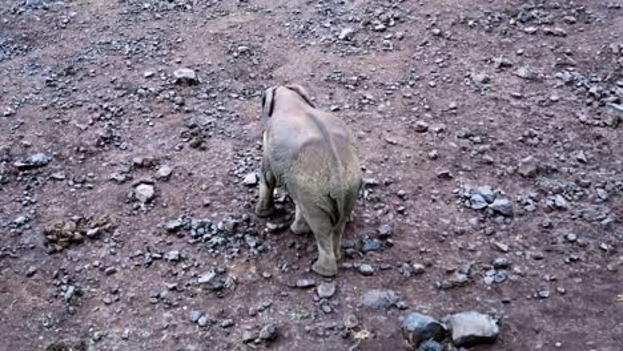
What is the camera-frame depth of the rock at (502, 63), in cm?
719.9
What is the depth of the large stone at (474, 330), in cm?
438.3
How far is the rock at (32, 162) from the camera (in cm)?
626.2
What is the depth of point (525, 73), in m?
7.05
